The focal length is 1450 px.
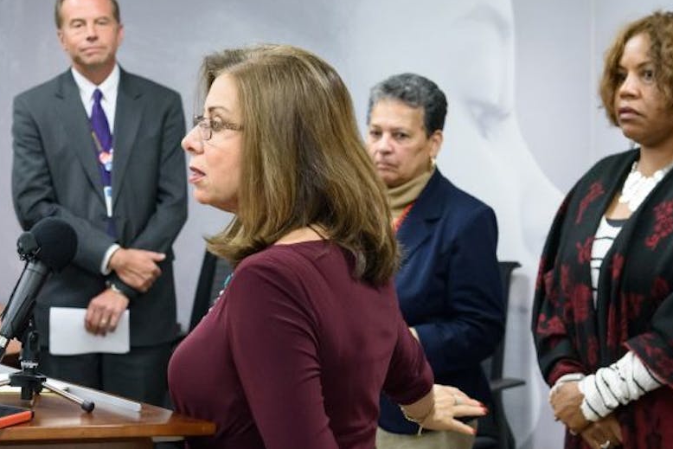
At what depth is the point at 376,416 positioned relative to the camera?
85.6 inches

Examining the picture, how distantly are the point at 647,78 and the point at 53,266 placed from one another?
5.41 ft

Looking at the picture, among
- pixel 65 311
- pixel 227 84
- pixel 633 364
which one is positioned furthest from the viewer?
pixel 65 311

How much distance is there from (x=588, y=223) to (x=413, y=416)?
1.06 metres

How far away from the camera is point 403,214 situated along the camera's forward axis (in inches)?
140

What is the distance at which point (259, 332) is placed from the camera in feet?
6.35

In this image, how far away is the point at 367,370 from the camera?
2.09 metres

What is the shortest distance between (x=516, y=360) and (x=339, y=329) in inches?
117

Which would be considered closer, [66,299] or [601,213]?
[601,213]

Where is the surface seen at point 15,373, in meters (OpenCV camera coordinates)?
(-0.52, 0.24, 2.35)

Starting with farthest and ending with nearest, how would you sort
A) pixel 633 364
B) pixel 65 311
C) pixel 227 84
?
1. pixel 65 311
2. pixel 633 364
3. pixel 227 84

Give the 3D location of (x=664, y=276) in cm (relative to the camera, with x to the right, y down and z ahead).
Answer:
(72, 11, 321)

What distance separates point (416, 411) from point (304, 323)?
594mm

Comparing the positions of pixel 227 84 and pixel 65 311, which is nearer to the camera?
pixel 227 84

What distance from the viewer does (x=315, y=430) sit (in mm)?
1936

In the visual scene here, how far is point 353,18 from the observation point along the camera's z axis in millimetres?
5156

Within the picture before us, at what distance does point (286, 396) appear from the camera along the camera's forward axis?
6.32ft

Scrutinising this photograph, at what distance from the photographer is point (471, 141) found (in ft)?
16.2

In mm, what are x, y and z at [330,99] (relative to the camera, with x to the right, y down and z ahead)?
(-8, -180, 2079)

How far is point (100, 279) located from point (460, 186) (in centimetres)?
129

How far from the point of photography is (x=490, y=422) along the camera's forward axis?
462 cm

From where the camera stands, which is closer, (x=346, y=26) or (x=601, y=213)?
(x=601, y=213)

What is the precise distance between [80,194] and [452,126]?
4.26 ft
